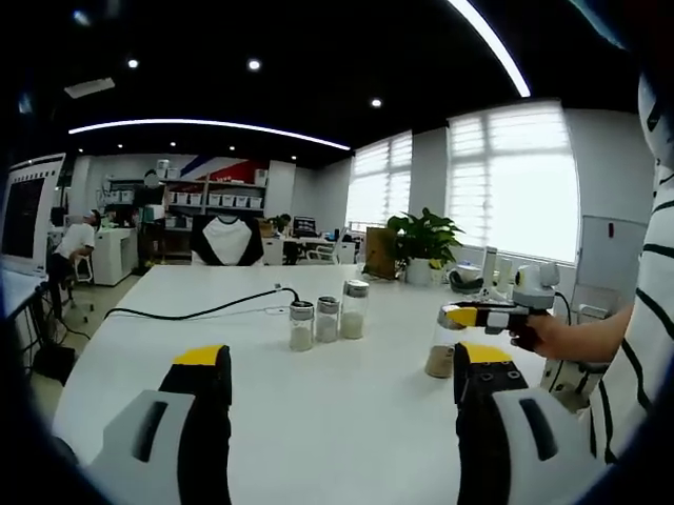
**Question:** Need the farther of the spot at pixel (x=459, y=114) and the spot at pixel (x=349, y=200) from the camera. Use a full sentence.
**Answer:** Of the pair the spot at pixel (x=459, y=114) and the spot at pixel (x=349, y=200), the one farther out is the spot at pixel (x=349, y=200).

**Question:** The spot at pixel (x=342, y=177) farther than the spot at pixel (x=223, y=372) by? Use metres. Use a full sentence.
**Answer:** How much farther the spot at pixel (x=342, y=177) is than the spot at pixel (x=223, y=372) from the camera: 4.61 m.

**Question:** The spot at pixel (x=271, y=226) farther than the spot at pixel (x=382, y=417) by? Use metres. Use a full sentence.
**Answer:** In this image, the spot at pixel (x=271, y=226) is behind the spot at pixel (x=382, y=417) by roughly 2.72 m.

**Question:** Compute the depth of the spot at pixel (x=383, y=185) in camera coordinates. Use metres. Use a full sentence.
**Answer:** The camera depth at the spot at pixel (x=383, y=185) is 3.64 m.

